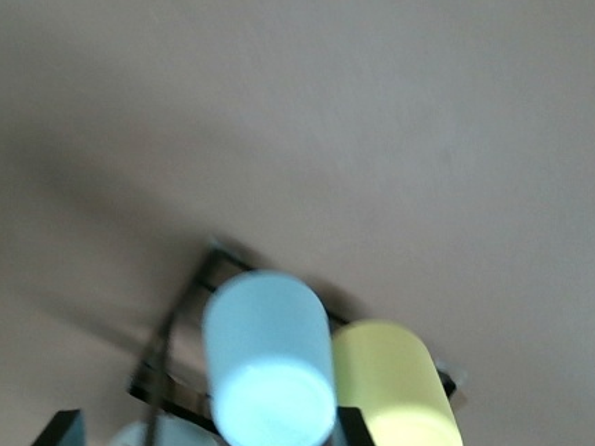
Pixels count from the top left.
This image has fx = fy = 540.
**Question:** Measure how far point <333, 206> and point <363, 292> are from each other. [inches] Use a full sentence.
**Answer:** In the real scene, point <333, 206> and point <363, 292> are separated by 2.9in, point to point.

**Question:** Find the depth of point <333, 206>. [inches] Use a full sentence.
**Answer:** The picture puts point <333, 206> at a depth of 15.7in.

**Question:** Checking: how far is point <472, 234> from my camera right now, in inches? Use a full sentence.
**Answer:** Point <472, 234> sits 16.6in from the camera.

